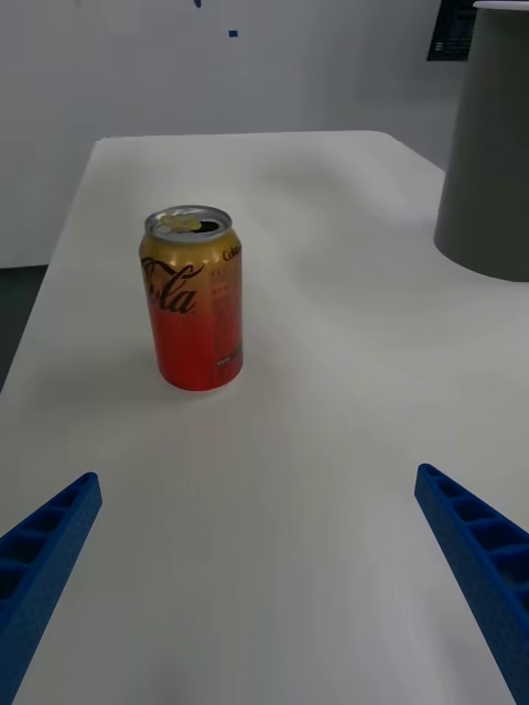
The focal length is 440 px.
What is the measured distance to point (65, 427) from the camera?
0.292 metres

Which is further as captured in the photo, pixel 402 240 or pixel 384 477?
pixel 402 240

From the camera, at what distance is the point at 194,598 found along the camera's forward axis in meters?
0.211

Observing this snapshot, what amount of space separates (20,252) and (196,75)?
0.979 m

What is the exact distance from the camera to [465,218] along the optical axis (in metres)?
0.468

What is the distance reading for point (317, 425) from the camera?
30.2 centimetres

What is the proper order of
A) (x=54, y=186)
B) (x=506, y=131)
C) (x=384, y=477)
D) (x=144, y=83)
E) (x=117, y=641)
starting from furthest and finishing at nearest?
(x=54, y=186), (x=144, y=83), (x=506, y=131), (x=384, y=477), (x=117, y=641)

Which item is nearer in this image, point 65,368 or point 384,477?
point 384,477

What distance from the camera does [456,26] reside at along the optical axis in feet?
3.932

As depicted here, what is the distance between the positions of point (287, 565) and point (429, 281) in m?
0.344

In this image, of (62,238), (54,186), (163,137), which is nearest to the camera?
(62,238)

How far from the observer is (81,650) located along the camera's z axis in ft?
0.630

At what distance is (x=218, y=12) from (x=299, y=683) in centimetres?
162.7

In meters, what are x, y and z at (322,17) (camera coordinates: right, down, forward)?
(0.195, -1.061, 1.337)

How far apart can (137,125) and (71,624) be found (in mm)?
1608

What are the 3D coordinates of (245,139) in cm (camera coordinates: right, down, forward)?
(-3.0, -43.4, 86.1)

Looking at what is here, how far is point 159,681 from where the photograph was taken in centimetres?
18.5

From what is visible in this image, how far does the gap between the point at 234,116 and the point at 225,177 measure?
983 millimetres

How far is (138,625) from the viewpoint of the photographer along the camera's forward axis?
20.1cm

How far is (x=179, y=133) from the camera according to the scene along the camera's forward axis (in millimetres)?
1512

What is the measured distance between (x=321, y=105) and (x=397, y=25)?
0.320 meters

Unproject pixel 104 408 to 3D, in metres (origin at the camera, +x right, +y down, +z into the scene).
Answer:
(-0.111, 0.037, 0.307)

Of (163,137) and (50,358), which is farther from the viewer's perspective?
(163,137)
